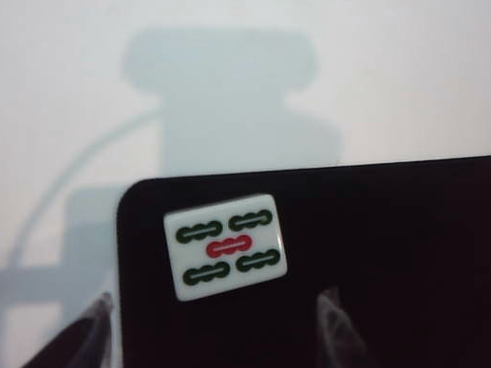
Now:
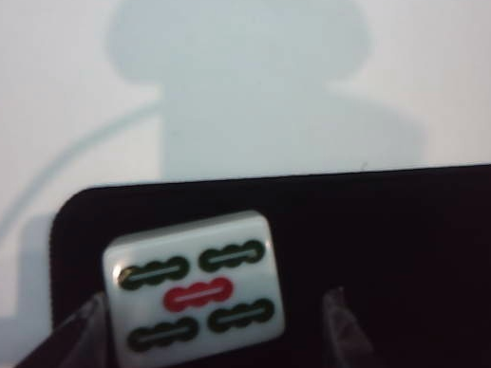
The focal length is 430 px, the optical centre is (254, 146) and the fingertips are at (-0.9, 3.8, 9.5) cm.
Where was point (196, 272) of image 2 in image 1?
[227, 231]
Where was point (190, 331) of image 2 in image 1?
[224, 271]
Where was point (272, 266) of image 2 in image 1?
[277, 227]
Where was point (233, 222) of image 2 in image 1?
[249, 198]
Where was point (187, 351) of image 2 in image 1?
[223, 284]
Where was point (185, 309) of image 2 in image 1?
[220, 256]
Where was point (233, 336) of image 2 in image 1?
[253, 274]
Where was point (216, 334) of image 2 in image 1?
[241, 272]
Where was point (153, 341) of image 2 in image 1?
[200, 278]
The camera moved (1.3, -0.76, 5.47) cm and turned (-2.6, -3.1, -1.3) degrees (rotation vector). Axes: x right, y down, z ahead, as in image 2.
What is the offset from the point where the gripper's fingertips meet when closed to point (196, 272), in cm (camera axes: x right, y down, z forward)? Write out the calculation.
In image 1: (227, 231)
Lens distortion: small
Corrected for the turn = (227, 231) rotated by (2.6, 3.1, 1.3) degrees = (249, 210)
Parallax in y = 210 - 272 = -62 px
Pixels from centre = 210 - 146 = 64 px
Depth = (focal length * move down - pixels from centre * move ahead) / parallax = (430 * (-0.76) - 64 * 5.47) / (-62) = (-326.8 - 350.08) / (-62) = -676.88 / (-62) = 10.9 cm
Right of the camera = (x - centre x) * depth / focal length = (196 - 254) * 10.9 / 430 = -1.5 cm
Down from the camera = (y - centre y) * depth / focal length = (272 - 146) * 10.9 / 430 = 3.2 cm
From the fingertips = (right, down, depth) - fingertips = (-1.5, 3.2, 10.9) - (-0.9, 3.8, 9.5) = (-0.6, -0.6, 1.4) cm
Between the fingers? no
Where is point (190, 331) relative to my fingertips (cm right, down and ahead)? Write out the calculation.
In image 1: (224, 271)
Lens distortion: small
Corrected for the turn = (224, 271) rotated by (2.6, 3.1, 1.3) degrees = (245, 249)
Parallax in y = 249 - 331 = -82 px
Pixels from centre = 249 - 146 = 103 px
Depth = (focal length * move down - pixels from centre * move ahead) / parallax = (430 * (-0.76) - 103 * 5.47) / (-82) = (-326.8 - 563.41) / (-82) = -890.21 / (-82) = 10.9 cm
Right of the camera = (x - centre x) * depth / focal length = (190 - 254) * 10.9 / 430 = -1.6 cm
Down from the camera = (y - centre y) * depth / focal length = (331 - 146) * 10.9 / 430 = 4.7 cm
From the fingertips = (right, down, depth) - fingertips = (-1.6, 4.7, 10.9) - (-0.9, 3.8, 9.5) = (-0.7, 0.9, 1.4) cm
Between the fingers? maybe
